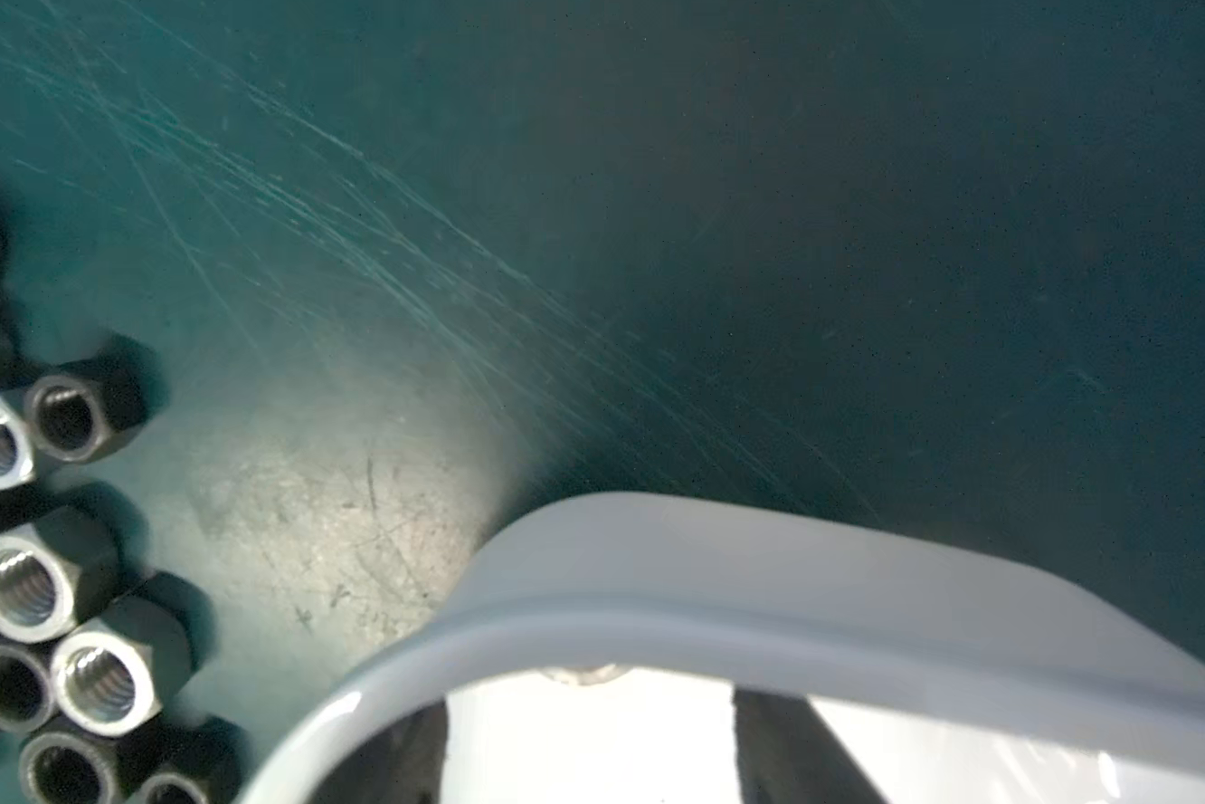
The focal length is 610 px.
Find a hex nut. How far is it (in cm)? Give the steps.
Position in the image: (42, 573)
Opposite edges: (23, 525), (68, 631)
Apparent span = √((68 − 23)² + (631 − 525)²) = 115 px
True span ≈ 2.3 cm
Distance = focal length × true span / apparent span = 610 × 2.3 / 115 = 12.2 cm
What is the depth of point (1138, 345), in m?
0.113
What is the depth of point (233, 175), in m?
0.124
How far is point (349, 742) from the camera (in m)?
0.066
